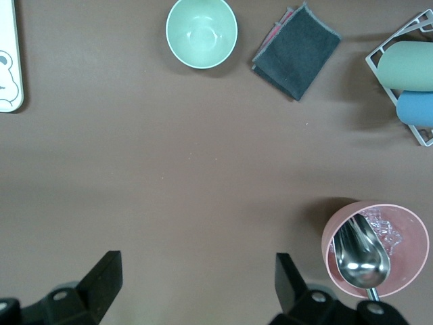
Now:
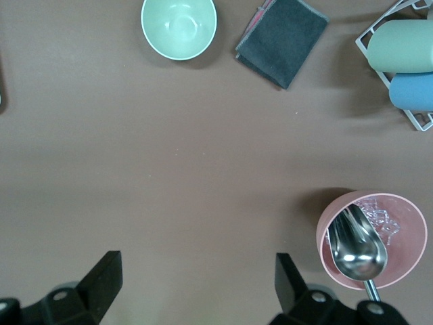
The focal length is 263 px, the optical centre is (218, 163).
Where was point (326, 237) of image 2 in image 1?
[331, 245]
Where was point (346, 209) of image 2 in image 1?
[351, 218]
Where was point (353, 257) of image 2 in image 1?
[357, 265]
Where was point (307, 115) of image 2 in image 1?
[317, 126]
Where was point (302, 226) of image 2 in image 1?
[307, 233]
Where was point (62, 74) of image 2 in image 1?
[84, 76]
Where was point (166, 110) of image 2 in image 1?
[182, 115]
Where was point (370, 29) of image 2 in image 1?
[380, 48]
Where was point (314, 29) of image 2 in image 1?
[327, 45]
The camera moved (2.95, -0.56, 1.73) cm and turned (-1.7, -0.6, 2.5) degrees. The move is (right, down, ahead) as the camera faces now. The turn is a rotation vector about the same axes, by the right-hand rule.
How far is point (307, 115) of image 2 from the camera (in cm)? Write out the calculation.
Match in image 1: (317, 126)
Lens distortion: small
Without the rotation = (317, 126) rotated by (1.7, 0.6, -2.5) degrees = (319, 113)
Parallax in x = 319 − 307 = 12 px
Pixels from centre = 319 − 218 = 101 px
Depth = (focal length × move right − pixels from centre × move ahead) / parallax = (263 × 2.95 − 101 × 1.73) / 12 = (775.85 − 174.73) / 12 = 601.12 / 12 = 50.1 cm
